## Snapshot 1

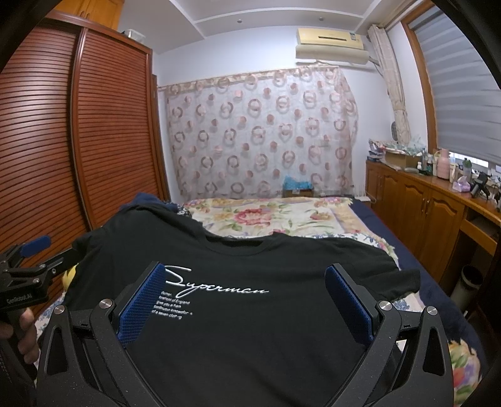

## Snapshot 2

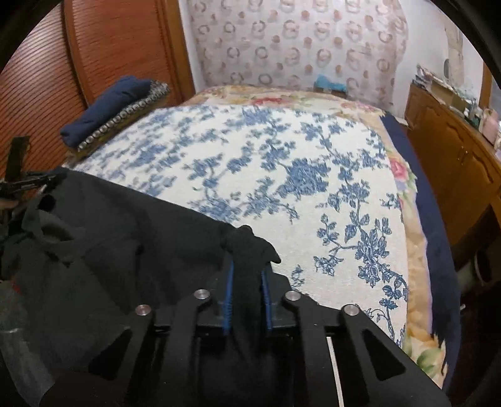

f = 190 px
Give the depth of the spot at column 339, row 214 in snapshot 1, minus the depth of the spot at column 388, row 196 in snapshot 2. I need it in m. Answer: 1.02 metres.
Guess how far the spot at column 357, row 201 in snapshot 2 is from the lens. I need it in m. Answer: 0.16 metres.
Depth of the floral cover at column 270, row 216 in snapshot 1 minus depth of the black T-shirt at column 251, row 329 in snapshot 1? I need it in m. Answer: 1.07 metres.
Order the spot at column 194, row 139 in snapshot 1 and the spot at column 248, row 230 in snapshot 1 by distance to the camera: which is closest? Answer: The spot at column 248, row 230 in snapshot 1.
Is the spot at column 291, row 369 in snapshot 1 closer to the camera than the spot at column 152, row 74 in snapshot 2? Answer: Yes.
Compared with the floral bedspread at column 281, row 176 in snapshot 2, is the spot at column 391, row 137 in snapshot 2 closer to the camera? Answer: No.
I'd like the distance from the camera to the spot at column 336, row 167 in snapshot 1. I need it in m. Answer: 1.98 metres.
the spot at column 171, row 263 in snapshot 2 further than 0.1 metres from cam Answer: Yes.
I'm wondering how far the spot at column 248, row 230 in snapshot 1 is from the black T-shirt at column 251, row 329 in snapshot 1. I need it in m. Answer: 0.88 metres.
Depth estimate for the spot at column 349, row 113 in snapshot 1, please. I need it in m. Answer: 1.76 metres.
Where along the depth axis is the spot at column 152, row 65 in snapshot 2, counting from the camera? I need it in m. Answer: 0.89 metres.
